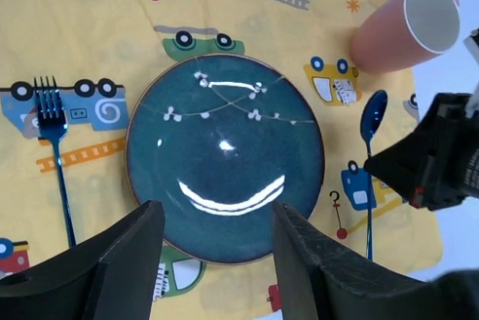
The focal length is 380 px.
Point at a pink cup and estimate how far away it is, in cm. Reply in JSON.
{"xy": [402, 26], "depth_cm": 39.2}
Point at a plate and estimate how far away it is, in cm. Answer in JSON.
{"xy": [225, 158], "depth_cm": 40.3}
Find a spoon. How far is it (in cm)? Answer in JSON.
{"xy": [374, 113], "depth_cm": 39.4}
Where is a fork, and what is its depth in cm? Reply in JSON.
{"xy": [57, 152], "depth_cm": 35.2}
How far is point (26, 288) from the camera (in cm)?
6.5
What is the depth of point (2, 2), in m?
0.349
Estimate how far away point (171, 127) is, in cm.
38.1
